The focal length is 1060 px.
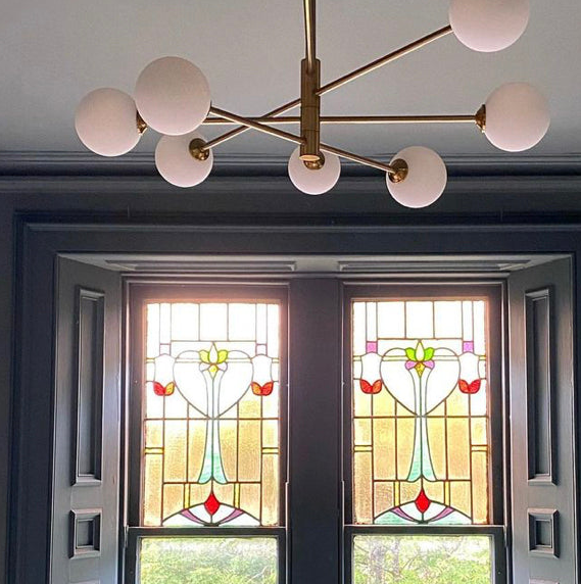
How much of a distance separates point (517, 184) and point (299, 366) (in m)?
1.08

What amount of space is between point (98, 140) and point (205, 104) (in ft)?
1.08

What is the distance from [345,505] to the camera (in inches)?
162

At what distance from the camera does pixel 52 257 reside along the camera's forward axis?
12.5 feet

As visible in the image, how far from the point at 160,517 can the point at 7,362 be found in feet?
2.96

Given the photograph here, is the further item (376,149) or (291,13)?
(376,149)

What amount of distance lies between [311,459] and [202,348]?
0.63 metres

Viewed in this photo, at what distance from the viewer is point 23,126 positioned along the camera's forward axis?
11.4 ft

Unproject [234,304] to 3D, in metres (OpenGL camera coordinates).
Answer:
(-0.23, -0.05, -4.26)

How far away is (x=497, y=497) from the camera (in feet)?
13.6

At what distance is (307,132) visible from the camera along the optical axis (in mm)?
1773

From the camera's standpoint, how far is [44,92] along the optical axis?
3164mm

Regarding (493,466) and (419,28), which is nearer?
(419,28)

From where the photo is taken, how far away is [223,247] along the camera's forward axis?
12.5ft

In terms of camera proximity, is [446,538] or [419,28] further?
[446,538]

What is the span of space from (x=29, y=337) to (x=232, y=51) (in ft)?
4.70

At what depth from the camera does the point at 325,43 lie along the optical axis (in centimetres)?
278

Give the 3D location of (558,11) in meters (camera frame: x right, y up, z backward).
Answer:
(0.64, 0.67, -2.54)

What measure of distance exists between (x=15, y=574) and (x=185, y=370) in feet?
3.39

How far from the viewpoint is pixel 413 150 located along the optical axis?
6.99ft

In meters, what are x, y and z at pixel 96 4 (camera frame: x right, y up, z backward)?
(-0.46, 0.68, -2.53)
